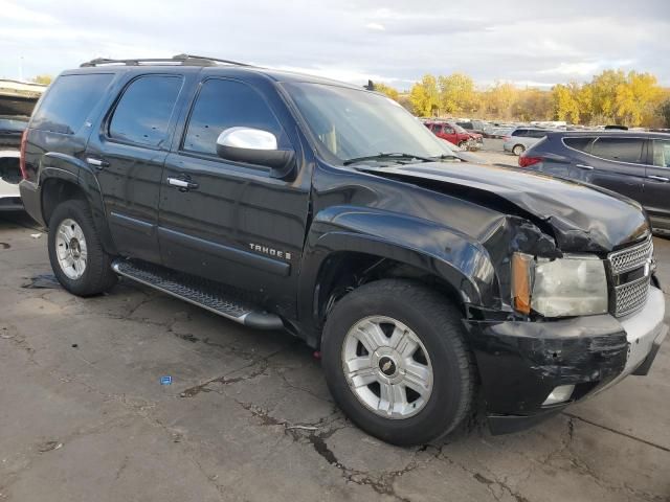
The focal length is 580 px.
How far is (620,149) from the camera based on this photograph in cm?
889

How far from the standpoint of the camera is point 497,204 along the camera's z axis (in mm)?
2672

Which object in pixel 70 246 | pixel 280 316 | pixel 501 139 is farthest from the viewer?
pixel 501 139

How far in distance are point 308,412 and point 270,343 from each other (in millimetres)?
1038

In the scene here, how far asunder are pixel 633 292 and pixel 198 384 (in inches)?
98.0

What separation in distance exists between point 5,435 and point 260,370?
146cm

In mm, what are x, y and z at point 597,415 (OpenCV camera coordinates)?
(1545, 971, 3420)

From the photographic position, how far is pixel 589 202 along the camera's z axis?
2.94 m

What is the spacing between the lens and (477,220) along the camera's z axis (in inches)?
103

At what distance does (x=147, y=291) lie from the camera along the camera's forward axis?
5.30m

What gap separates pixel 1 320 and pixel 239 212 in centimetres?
232

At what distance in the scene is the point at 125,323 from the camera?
14.7 feet

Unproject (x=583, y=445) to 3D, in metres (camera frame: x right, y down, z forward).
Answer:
(1.33, 1.04, 3.10)

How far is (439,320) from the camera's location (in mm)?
2656

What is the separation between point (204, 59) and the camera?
4.23 metres

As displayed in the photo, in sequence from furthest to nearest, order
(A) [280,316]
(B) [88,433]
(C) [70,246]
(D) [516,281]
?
(C) [70,246]
(A) [280,316]
(B) [88,433]
(D) [516,281]

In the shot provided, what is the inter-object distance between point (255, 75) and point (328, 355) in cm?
180

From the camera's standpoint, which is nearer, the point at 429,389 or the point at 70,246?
the point at 429,389

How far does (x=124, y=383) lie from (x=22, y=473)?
3.02ft

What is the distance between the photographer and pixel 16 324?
4.38m

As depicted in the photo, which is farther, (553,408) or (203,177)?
(203,177)

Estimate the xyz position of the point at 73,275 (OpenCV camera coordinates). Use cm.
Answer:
(-225, 21, 500)
